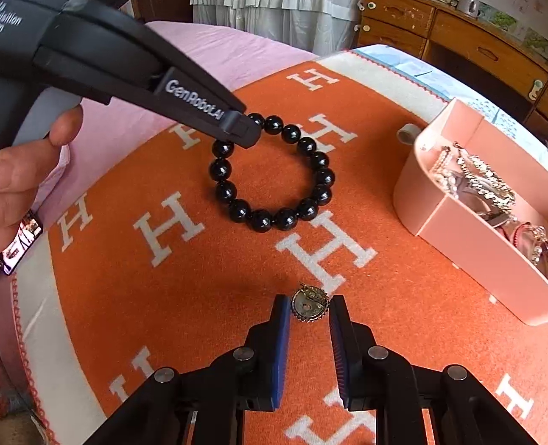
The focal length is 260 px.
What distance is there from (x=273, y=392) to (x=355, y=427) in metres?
0.081

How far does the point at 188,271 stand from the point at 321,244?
8.8 centimetres

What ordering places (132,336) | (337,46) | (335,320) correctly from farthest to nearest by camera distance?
(337,46) → (132,336) → (335,320)

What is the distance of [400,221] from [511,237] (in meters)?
0.099

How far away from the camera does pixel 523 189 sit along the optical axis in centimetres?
16.2

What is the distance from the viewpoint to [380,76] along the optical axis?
281 mm

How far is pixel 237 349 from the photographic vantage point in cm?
7.9

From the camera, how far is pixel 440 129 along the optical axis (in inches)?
7.56

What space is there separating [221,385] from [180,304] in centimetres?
9.5

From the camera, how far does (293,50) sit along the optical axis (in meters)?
0.609

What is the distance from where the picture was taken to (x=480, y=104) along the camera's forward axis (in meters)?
0.263

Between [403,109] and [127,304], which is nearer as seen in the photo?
[127,304]

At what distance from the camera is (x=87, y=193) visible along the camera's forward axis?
0.213 meters

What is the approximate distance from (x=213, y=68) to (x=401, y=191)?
62.5cm

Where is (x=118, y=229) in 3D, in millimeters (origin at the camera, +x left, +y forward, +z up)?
(127, 184, -4)

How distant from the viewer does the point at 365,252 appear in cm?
15.6

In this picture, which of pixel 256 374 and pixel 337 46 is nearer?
pixel 256 374

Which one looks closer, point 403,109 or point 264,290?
point 264,290

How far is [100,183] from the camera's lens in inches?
8.54

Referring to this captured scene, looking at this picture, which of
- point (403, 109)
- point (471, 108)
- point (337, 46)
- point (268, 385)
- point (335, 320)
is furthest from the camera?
point (337, 46)

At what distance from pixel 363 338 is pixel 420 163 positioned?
10.4 centimetres

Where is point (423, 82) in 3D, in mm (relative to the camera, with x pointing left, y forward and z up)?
(-200, 283, 205)

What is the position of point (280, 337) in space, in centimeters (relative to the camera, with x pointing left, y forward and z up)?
(-0.2, 8.6, -4.1)
